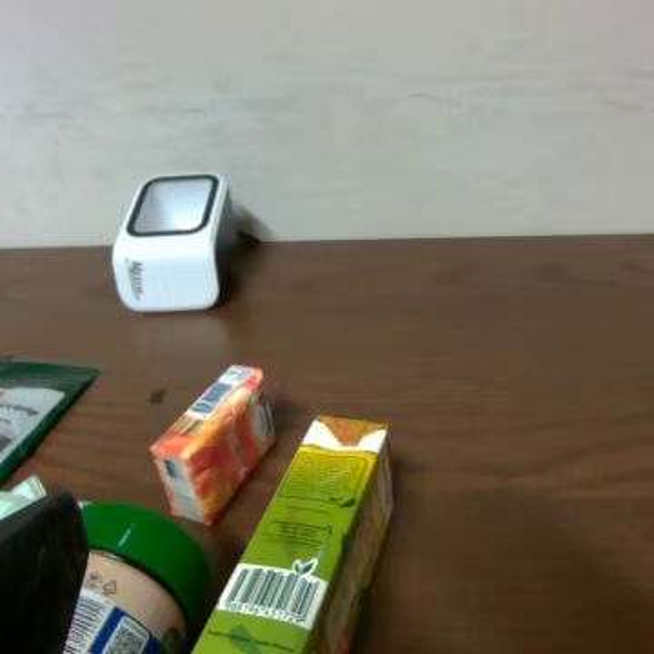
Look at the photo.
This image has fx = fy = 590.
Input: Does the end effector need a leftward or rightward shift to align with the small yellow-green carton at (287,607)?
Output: left
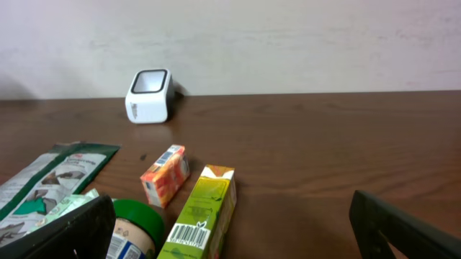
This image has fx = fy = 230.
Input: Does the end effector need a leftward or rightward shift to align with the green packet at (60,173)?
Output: left
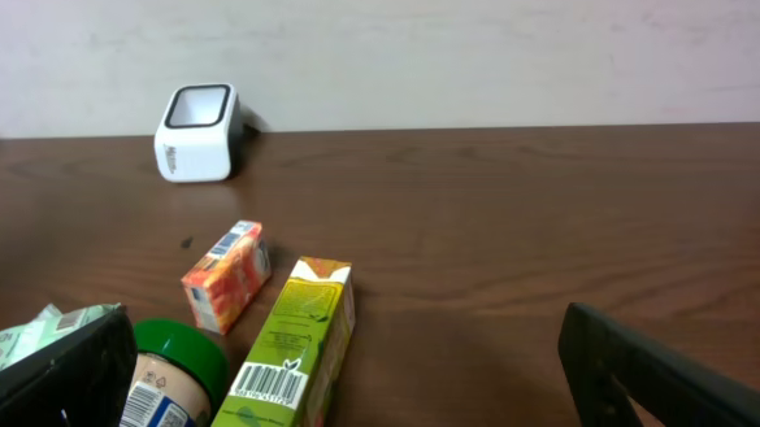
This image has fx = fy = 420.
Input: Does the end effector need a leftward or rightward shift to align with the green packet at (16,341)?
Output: left
